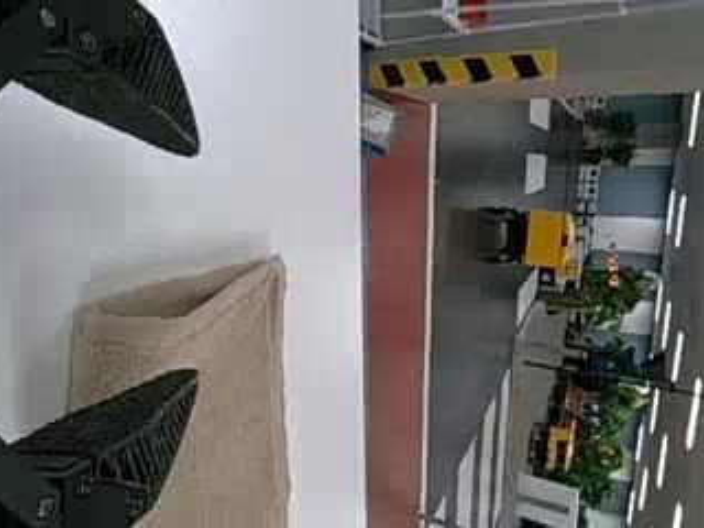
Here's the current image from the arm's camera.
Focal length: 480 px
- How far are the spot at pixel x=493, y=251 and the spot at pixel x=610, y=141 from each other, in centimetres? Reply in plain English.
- Going straight from the spot at pixel x=493, y=251 to the spot at pixel x=610, y=141 covers 1054 centimetres.
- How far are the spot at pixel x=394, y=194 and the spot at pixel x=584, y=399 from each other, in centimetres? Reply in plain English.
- Going straight from the spot at pixel x=394, y=194 to the spot at pixel x=584, y=399 covers 1200 centimetres.
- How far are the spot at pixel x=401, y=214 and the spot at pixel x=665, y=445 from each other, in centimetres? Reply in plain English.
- Going straight from the spot at pixel x=401, y=214 to the spot at pixel x=665, y=445 covers 977 centimetres.
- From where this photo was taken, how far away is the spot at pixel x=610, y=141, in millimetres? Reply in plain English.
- The spot at pixel x=610, y=141 is at a depth of 12853 millimetres.
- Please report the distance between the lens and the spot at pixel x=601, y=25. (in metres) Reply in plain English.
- The spot at pixel x=601, y=25 has a depth from the camera of 1.61 metres.
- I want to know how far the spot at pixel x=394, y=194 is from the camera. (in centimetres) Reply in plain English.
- The distance between the lens and the spot at pixel x=394, y=194 is 254 centimetres.
